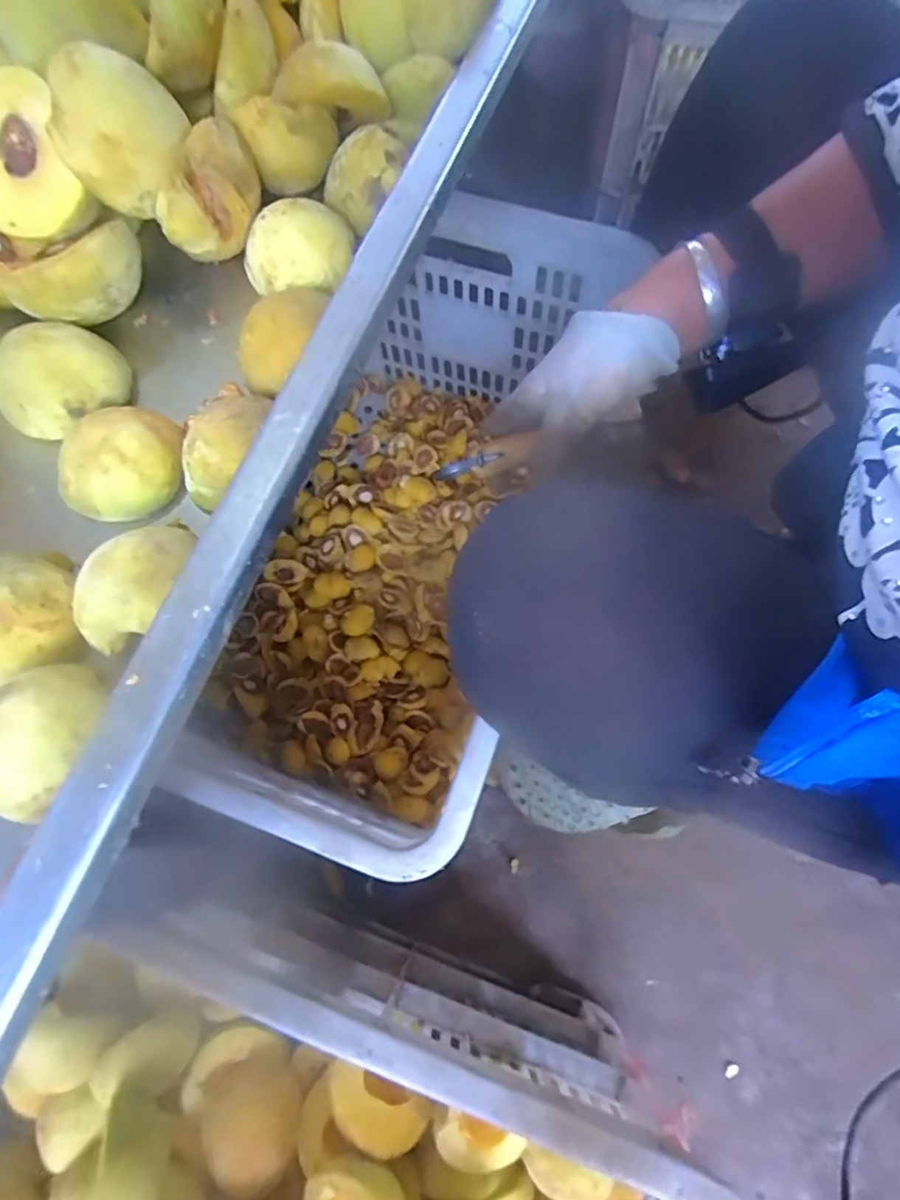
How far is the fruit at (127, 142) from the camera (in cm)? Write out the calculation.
Opposite edges: (46, 74), (189, 131)
Real size ≈ 7.3 cm
Size in pixels = √((189 - 46)² + (131 - 74)²) = 154 px
Focal length ≈ 590 px
Distance from the camera = focal length × real size / size in pixels = 590 × 7.3 / 154 = 28.0 cm
